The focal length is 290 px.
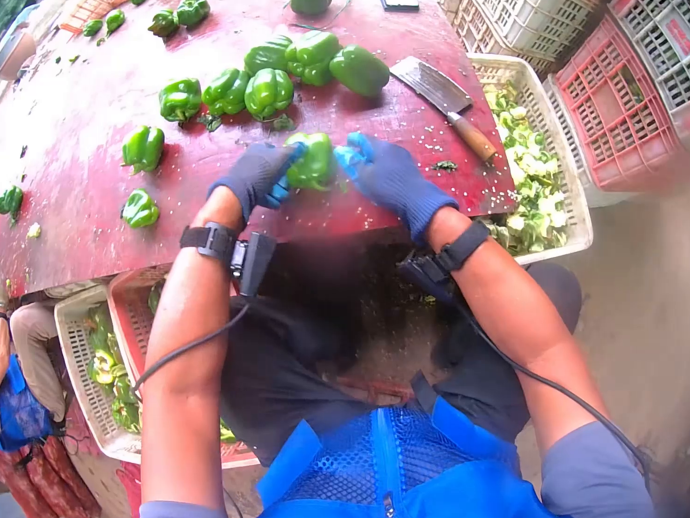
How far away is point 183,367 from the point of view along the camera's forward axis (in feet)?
0.697

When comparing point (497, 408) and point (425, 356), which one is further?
point (425, 356)

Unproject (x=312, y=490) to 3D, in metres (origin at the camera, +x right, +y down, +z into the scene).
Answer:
(-0.030, 0.220, 0.205)

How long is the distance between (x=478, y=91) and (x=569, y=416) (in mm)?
530

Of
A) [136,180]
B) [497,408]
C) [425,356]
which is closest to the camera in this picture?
[497,408]

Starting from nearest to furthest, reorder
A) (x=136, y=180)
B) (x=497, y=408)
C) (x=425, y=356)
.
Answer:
(x=497, y=408) < (x=136, y=180) < (x=425, y=356)

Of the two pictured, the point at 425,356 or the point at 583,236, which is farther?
the point at 425,356

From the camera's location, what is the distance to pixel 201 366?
0.223 m

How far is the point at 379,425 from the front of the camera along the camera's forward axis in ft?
0.962

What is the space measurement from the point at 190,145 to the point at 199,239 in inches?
12.56

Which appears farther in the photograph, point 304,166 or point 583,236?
point 583,236

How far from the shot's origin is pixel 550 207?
1.722ft

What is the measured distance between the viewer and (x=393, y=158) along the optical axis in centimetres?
31.8

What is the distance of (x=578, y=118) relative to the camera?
1.485 ft

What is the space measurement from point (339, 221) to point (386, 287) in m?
0.384

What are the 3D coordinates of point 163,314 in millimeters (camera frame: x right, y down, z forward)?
(-167, 51, 222)

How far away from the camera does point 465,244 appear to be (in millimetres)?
280

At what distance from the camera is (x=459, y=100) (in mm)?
425

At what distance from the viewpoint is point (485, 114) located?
42.9 centimetres

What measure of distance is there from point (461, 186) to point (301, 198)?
0.256 m

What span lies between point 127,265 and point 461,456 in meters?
0.618

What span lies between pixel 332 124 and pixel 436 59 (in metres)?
0.259

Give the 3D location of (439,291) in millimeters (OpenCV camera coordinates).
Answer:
(111, 38, 320)
